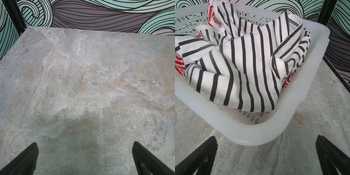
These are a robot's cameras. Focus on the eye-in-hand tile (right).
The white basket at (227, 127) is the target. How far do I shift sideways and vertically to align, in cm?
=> left 2.9 cm / up 2.3 cm
